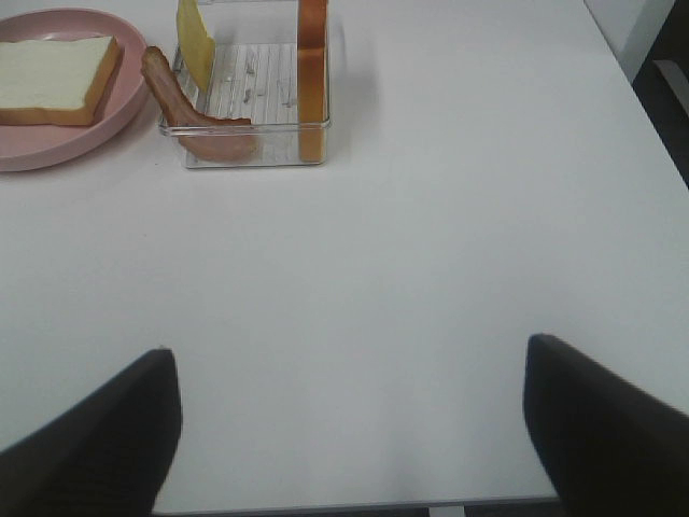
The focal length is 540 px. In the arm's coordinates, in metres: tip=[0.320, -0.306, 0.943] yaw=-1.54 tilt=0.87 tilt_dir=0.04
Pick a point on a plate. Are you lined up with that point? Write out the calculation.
Plate: at (29, 148)
Going straight down, the gripper lands at: (339, 479)
Error right in the image ≈ -0.263 m
Error up in the image ≈ 0.265 m
Image right, in the arm's axes = (cos(yaw), sin(yaw)) = (cos(-1.54), sin(-1.54)) = (0.031, -1.000)
Image up, in the arm's axes = (-sin(yaw), cos(yaw)) = (1.000, 0.031)
Move = error right · image right + error up · image up = -0.263 · (0.031, -1.000) + 0.265 · (1.000, 0.031) = (0.257, 0.271) m
Target = tip + move = (0.320, -0.306) + (0.257, 0.271) = (0.577, -0.035) m
Distance to move = √(0.257² + 0.271²) = 0.373 m
Lined up (within 0.02 m)? 0.373 ≥ 0.02, so no
